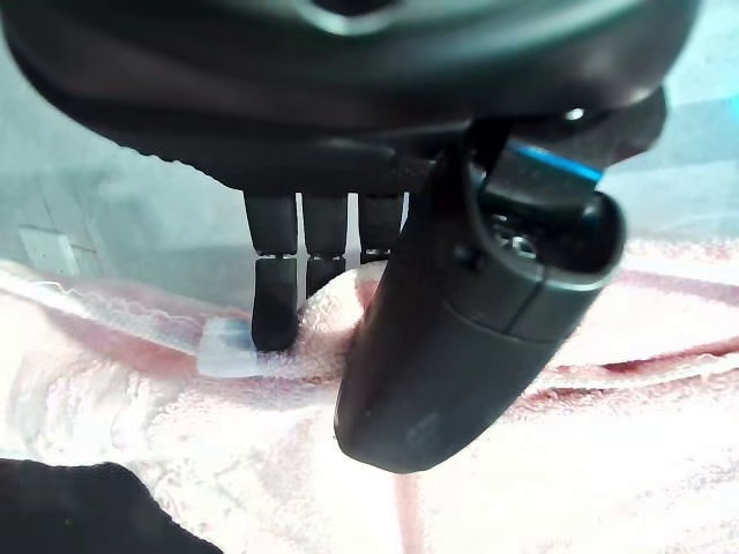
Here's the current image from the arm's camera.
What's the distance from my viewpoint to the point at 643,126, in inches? 2in
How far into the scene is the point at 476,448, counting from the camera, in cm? 13cm
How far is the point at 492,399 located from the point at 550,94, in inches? 2in
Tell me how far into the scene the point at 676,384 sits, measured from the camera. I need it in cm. 11cm
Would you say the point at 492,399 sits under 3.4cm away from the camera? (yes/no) no
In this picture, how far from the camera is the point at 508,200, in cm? 5cm
